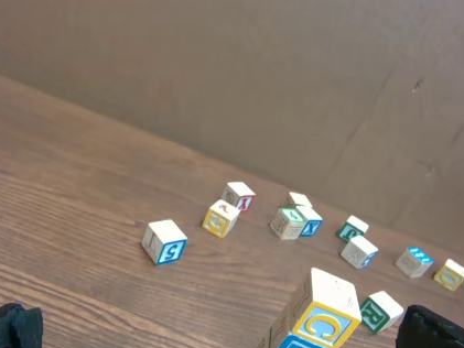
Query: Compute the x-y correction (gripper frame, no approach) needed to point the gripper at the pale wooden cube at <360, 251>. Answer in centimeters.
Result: 20.4 cm right and 19.8 cm down
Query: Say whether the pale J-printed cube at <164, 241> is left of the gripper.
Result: yes
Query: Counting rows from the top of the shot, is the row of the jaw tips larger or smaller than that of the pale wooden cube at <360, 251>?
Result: larger
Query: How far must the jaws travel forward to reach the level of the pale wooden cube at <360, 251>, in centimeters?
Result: 32.3 cm
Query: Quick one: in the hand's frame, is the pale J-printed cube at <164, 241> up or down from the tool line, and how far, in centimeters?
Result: 11.3 cm down
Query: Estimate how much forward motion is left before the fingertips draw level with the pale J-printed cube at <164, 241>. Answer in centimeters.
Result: 21.5 cm
